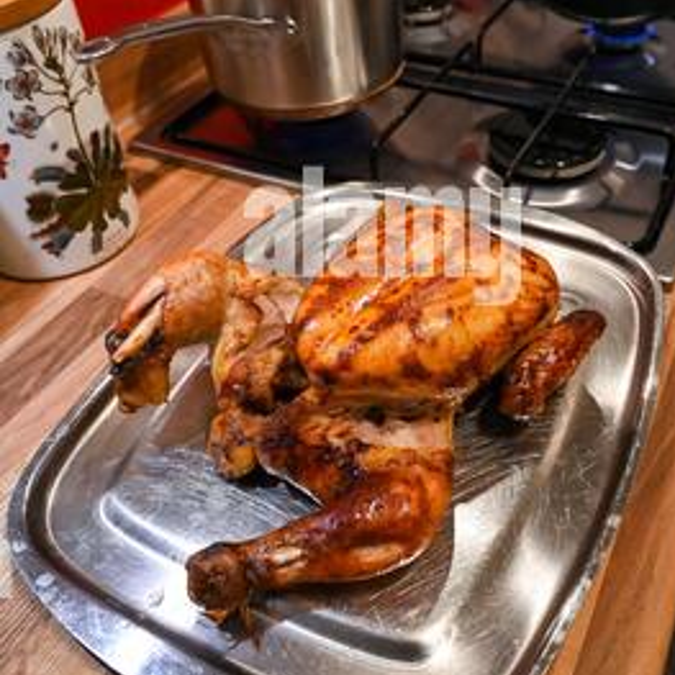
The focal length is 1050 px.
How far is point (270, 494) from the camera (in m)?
0.64
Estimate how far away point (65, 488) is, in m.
0.65
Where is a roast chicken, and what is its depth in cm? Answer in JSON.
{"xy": [350, 386], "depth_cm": 61.8}
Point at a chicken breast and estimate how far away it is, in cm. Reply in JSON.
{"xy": [419, 309], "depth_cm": 62.8}
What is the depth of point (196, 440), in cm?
67.4
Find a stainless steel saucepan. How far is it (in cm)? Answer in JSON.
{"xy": [288, 8], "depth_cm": 79.0}
